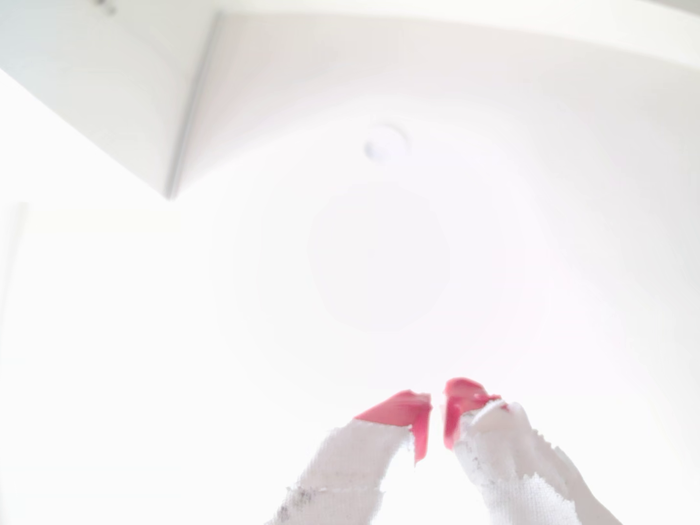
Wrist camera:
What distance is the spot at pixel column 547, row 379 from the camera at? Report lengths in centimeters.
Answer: I'd estimate 38.2 centimeters.
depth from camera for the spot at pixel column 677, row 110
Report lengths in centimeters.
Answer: Around 38.4 centimeters.
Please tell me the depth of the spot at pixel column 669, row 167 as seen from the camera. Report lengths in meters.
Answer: About 0.381 meters from the camera.
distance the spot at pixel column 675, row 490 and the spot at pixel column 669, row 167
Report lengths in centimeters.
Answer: Straight line: 24.5 centimeters.
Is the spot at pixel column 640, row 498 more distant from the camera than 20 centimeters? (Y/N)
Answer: Y
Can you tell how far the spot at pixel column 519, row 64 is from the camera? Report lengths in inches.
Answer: Somewhere near 15.8 inches.
